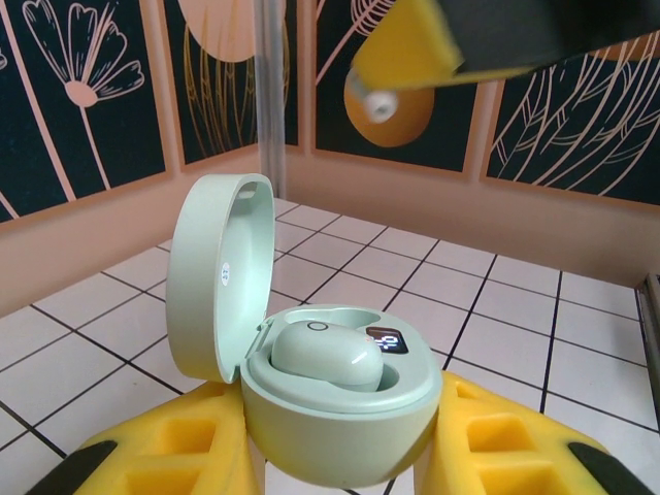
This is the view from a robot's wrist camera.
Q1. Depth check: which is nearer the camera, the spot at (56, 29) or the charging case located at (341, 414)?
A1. the charging case located at (341, 414)

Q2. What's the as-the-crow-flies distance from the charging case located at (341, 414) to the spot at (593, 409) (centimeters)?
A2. approx. 44.8 centimeters

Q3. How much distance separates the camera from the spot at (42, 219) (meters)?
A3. approx. 0.530 meters

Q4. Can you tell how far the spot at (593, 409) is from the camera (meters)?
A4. approx. 0.402 meters

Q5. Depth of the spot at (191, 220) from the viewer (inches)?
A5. approx. 2.5 inches

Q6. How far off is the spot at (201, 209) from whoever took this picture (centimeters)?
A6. approx. 6.6 centimeters

